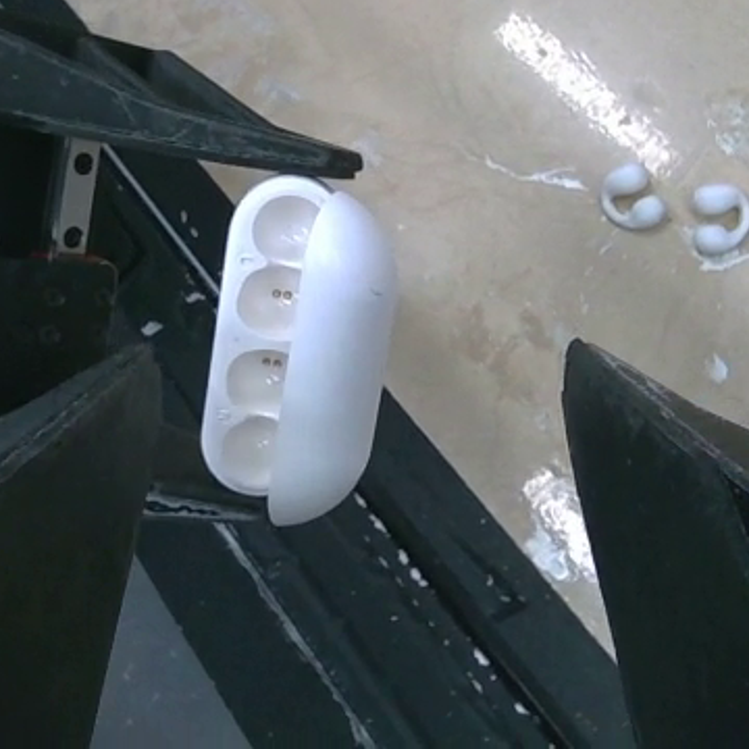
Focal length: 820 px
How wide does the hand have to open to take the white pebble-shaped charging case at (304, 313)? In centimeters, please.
3.4 cm

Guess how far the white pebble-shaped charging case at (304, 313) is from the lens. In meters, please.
0.155 m

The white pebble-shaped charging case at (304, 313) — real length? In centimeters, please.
6.8 cm

